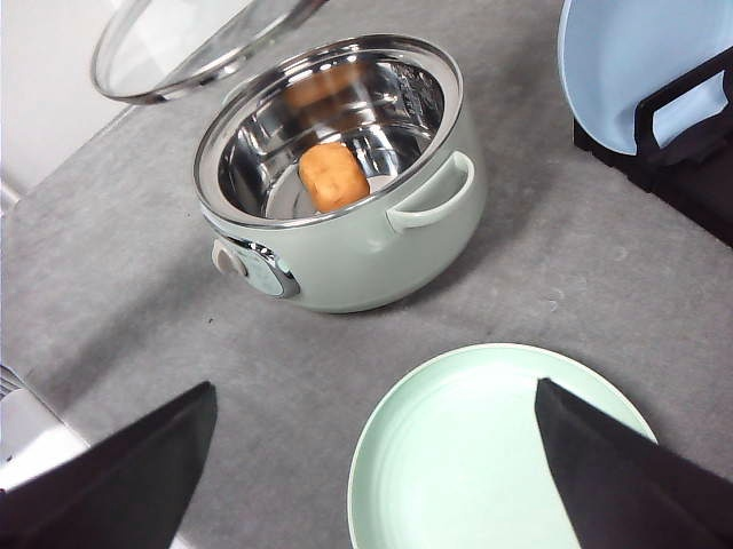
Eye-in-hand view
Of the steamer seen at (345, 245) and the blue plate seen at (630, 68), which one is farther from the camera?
The blue plate

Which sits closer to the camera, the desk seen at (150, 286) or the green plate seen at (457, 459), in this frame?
The green plate

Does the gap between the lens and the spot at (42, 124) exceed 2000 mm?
No

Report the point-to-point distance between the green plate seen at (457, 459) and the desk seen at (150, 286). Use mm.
392 mm

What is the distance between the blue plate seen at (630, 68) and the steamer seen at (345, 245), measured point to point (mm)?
290 mm

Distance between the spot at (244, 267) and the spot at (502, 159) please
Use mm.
282 mm

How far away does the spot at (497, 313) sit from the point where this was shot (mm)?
428 mm

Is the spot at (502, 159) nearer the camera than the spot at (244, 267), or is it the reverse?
The spot at (244, 267)

